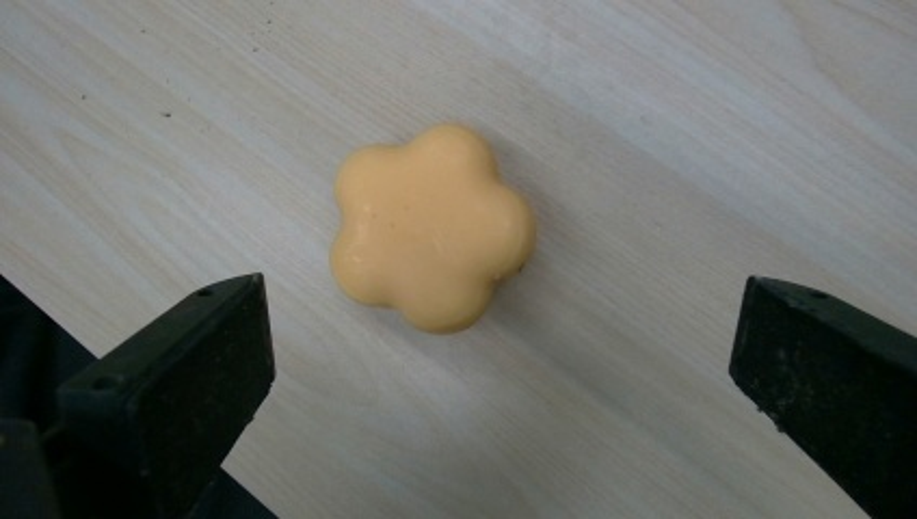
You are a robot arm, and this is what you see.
The camera sees the flower-shaped orange soap bar seen at 431,225 at a depth of 13.6 cm.
